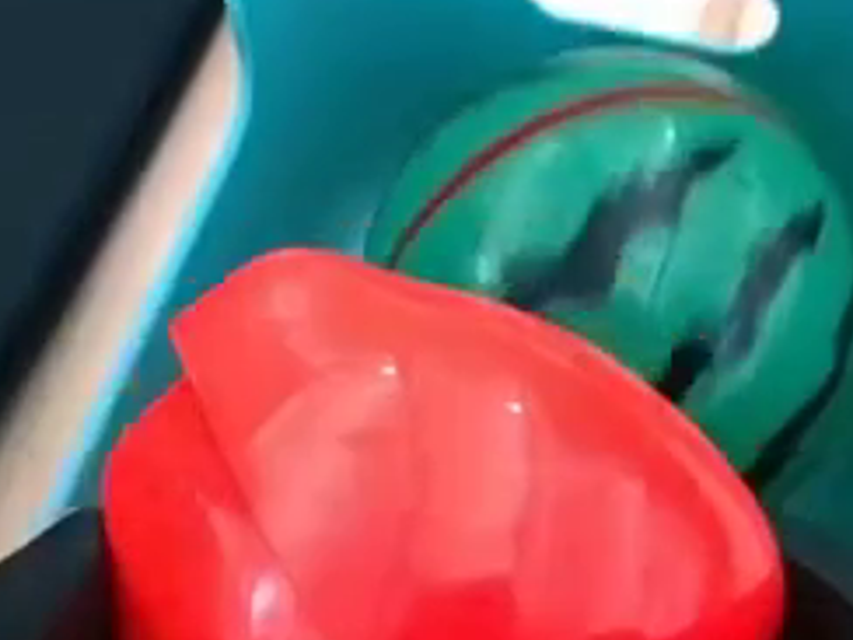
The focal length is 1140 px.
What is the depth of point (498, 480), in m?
0.076
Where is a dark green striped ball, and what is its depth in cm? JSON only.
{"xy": [624, 250], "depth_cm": 12.0}
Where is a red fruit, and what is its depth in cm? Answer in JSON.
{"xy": [435, 596], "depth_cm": 7.4}
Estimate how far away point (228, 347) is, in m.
0.087
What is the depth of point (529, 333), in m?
0.086
